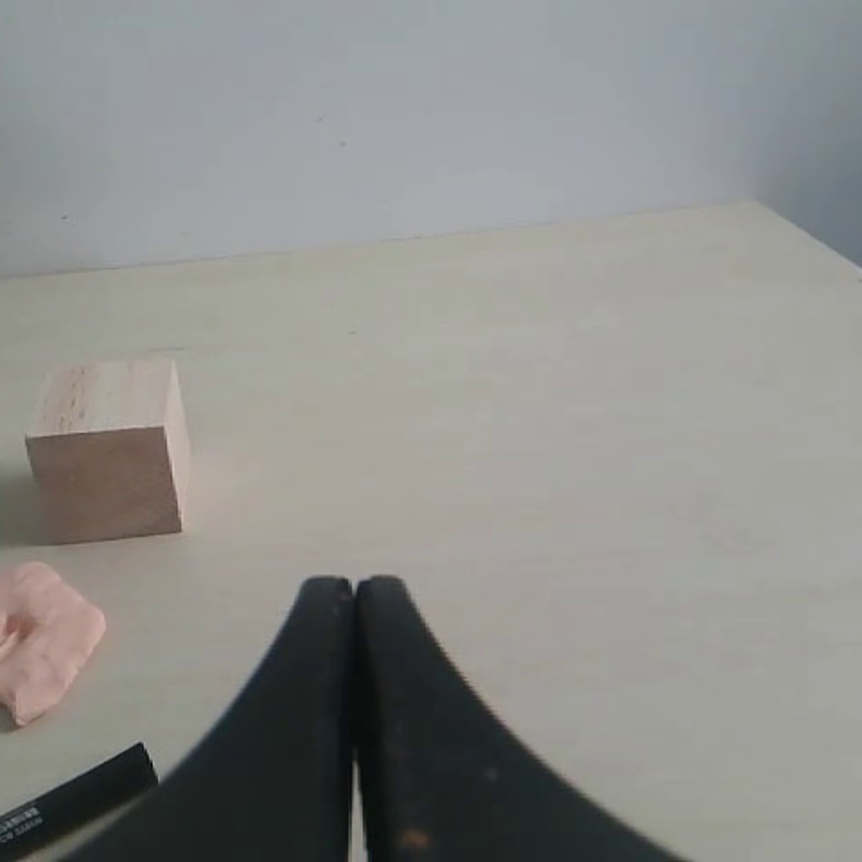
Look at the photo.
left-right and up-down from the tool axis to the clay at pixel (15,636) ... 13 cm left / 14 cm down
